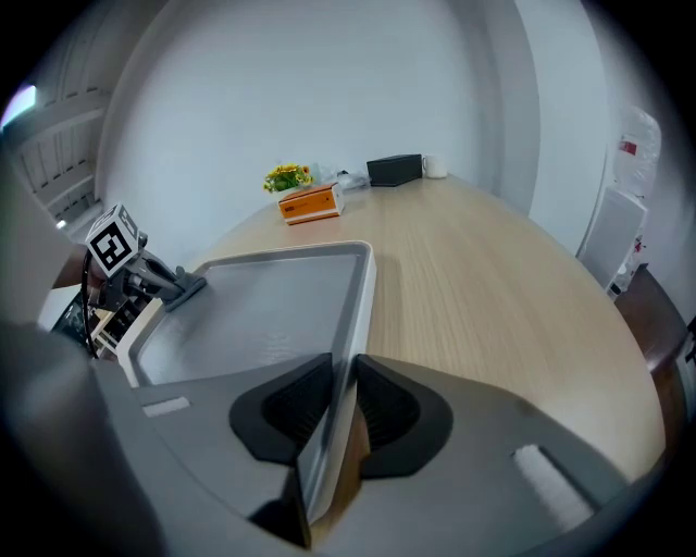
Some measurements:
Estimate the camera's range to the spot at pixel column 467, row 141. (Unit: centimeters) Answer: 54 cm from the camera.
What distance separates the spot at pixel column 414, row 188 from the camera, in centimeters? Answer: Its depth is about 48 cm.
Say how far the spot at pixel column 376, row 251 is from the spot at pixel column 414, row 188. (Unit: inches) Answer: Around 15 in.
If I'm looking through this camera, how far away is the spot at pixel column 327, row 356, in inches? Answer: Close to 4 in.
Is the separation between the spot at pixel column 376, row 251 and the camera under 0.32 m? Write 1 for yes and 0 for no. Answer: 1
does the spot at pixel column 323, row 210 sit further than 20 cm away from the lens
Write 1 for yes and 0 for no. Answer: 1
